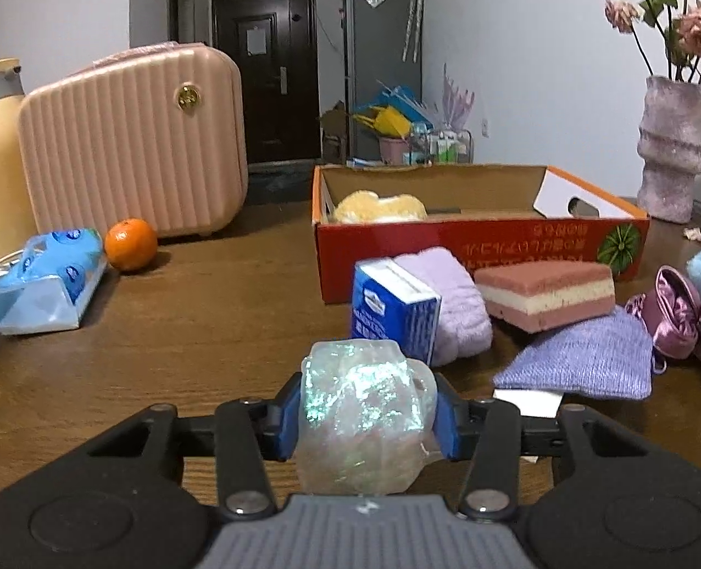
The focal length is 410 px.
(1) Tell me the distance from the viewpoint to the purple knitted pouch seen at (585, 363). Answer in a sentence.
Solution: From where the picture was taken, the purple knitted pouch seen at (585, 363) is about 19.6 cm away.
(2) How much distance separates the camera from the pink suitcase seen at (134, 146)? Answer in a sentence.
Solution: The estimated depth of the pink suitcase seen at (134, 146) from the camera is 41.5 cm.
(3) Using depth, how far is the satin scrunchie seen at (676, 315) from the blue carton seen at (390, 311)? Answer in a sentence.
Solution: The estimated distance from the blue carton seen at (390, 311) to the satin scrunchie seen at (676, 315) is 21.2 cm.
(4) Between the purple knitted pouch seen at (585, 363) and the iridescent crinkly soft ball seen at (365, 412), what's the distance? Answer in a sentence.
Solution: Measured point to point, the purple knitted pouch seen at (585, 363) and the iridescent crinkly soft ball seen at (365, 412) are 14.4 cm apart.
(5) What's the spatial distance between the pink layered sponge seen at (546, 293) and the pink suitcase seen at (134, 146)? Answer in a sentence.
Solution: The real-world distance between the pink layered sponge seen at (546, 293) and the pink suitcase seen at (134, 146) is approximately 44.9 cm.
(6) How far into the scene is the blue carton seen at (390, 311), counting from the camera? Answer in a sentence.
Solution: Relative to the camera, the blue carton seen at (390, 311) sits at a depth of 20.6 cm.
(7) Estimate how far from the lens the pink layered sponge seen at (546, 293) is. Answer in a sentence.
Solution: In camera coordinates, the pink layered sponge seen at (546, 293) has a depth of 23.0 cm.
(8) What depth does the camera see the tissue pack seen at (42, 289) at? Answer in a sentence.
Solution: From the viewpoint of this photo, the tissue pack seen at (42, 289) is 29.0 cm away.
